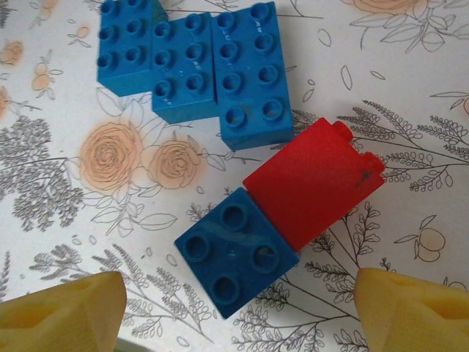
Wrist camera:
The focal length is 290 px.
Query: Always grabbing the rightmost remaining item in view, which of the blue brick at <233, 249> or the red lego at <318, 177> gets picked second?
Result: the blue brick
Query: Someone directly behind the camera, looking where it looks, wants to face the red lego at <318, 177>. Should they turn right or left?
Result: right
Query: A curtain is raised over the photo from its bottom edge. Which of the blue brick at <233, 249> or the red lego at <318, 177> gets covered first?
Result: the blue brick
